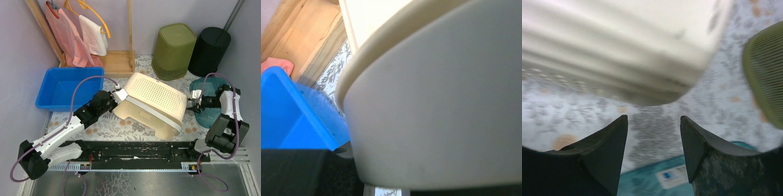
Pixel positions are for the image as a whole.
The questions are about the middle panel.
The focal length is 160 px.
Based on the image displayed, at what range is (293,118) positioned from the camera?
1.381 feet

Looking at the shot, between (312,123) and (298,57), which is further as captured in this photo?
(298,57)

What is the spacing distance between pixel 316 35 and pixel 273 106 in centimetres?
22.4

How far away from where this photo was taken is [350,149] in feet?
0.252

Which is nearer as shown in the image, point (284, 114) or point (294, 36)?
point (284, 114)

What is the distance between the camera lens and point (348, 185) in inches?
2.57

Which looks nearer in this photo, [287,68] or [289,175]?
[289,175]

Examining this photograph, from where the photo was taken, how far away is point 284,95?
36.5 cm

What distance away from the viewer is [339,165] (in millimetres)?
53

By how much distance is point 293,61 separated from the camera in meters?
0.470

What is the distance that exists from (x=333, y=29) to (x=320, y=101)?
6.64 inches

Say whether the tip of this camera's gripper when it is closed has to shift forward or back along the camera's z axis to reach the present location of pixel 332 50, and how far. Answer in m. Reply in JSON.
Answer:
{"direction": "forward", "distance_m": 0.248}

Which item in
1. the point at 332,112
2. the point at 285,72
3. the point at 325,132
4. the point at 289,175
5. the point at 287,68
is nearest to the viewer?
the point at 289,175

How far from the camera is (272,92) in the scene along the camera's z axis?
0.340 meters

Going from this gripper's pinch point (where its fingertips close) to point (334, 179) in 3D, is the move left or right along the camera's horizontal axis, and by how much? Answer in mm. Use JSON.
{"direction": "left", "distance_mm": 16}

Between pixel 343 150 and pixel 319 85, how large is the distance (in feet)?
1.296

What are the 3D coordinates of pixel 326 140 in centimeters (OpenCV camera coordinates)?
(-9.8, 5.9, 23.3)

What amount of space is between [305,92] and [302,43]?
0.224 m

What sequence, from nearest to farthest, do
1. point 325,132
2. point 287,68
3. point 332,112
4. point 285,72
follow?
point 325,132 → point 285,72 → point 332,112 → point 287,68

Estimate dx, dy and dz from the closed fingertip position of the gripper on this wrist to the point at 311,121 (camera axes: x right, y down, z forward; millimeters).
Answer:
(-125, 14, 101)

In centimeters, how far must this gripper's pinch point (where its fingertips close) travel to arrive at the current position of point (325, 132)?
13.7

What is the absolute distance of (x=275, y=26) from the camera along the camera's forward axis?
1.542 feet

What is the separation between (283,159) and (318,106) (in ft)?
1.006

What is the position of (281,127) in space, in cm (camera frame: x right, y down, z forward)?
(-29.3, 7.3, 41.4)

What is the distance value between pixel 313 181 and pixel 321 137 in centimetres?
21.4

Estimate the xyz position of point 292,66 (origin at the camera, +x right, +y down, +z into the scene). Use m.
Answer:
(-0.295, -0.100, 0.461)

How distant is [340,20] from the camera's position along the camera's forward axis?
0.363 meters
